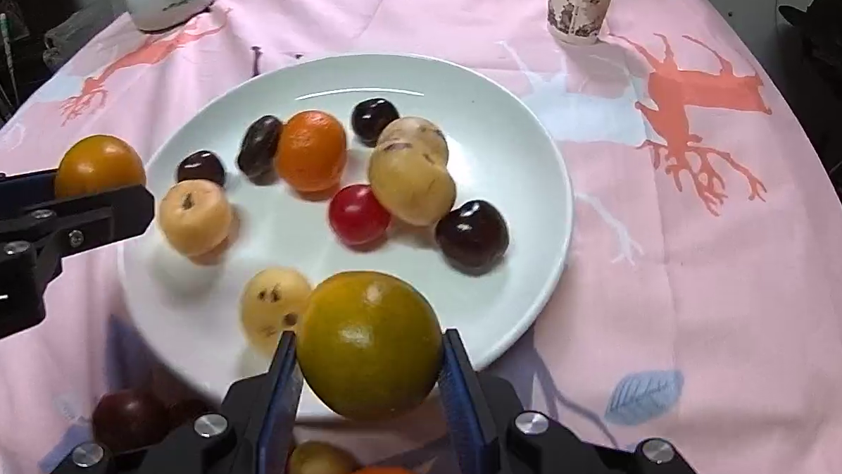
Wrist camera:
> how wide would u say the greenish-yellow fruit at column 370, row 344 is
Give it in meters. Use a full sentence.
The greenish-yellow fruit at column 370, row 344 has a width of 0.037 meters.
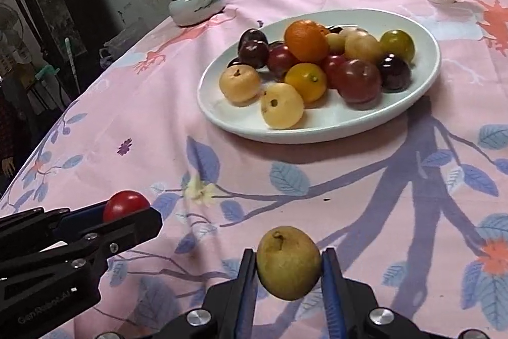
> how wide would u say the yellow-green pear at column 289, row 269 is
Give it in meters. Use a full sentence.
The yellow-green pear at column 289, row 269 has a width of 0.024 meters.
